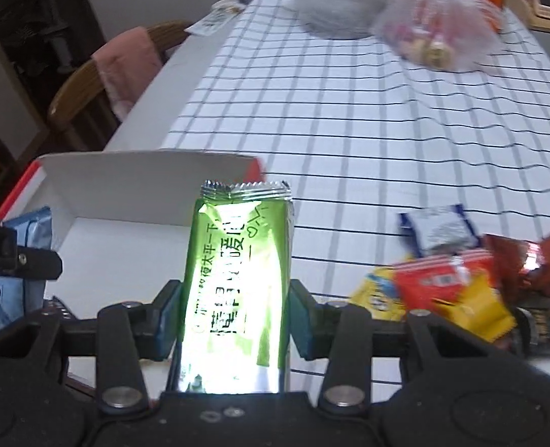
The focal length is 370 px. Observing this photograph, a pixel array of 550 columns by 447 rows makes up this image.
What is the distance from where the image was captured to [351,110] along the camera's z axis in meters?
0.512

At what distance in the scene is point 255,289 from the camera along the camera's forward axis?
0.422ft

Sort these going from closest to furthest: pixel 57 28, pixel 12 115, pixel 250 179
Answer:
pixel 250 179, pixel 12 115, pixel 57 28

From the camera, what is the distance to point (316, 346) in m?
0.099

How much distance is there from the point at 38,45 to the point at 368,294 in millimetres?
3519

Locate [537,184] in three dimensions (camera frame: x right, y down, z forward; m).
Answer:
(0.323, -0.041, 0.378)

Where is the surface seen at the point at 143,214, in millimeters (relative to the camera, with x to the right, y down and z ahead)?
(-150, -10, 415)

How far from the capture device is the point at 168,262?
39.0 centimetres

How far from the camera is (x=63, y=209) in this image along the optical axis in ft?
1.407

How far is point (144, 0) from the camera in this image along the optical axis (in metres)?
1.007

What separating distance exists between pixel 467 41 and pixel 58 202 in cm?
64.9

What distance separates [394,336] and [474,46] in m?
0.596

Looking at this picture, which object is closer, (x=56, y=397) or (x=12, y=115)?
(x=56, y=397)

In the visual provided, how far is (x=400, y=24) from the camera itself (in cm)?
55.5

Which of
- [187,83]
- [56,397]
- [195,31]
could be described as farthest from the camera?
[195,31]

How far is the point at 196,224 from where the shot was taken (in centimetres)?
14.6

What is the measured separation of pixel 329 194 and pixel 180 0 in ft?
3.084

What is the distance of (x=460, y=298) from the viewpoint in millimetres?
268

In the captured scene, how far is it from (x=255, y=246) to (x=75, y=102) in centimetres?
76.3

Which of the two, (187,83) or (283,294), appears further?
(187,83)

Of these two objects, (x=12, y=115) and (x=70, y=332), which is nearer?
(x=70, y=332)

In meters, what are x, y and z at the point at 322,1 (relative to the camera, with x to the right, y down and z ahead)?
(0.100, -0.413, 0.618)

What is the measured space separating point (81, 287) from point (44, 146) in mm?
2027
